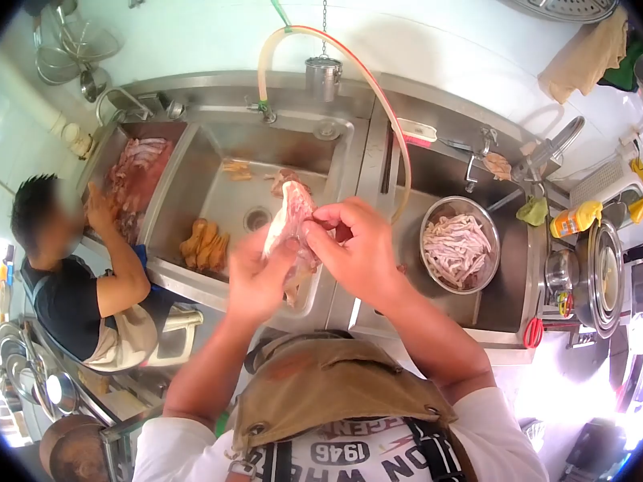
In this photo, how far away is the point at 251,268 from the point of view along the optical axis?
252mm

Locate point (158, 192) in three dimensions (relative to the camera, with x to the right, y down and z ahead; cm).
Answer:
(-53.5, -15.5, 67.8)

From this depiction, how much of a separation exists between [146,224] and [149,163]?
1.392 ft

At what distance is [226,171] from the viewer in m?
0.97

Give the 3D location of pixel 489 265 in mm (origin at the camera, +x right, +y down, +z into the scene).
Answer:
(693, 108, 849)

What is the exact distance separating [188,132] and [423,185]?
3.014ft

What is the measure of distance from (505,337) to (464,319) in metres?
0.32

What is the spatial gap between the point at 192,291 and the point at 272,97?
75.4 centimetres

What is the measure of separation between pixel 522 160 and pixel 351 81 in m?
0.62

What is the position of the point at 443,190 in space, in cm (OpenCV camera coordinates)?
(48.3, -19.7, 87.9)

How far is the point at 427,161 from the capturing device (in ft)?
2.83

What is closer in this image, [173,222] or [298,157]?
[173,222]

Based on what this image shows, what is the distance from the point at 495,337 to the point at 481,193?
23.21 inches

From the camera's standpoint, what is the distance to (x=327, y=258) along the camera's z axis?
10.08 inches

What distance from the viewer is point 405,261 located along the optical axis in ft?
3.23

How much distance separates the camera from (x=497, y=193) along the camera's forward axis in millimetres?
821

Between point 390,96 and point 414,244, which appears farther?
point 414,244

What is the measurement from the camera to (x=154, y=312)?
89.4 cm

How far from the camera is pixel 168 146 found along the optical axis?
0.90 meters

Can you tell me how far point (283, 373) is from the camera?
0.30 metres

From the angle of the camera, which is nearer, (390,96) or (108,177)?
(390,96)
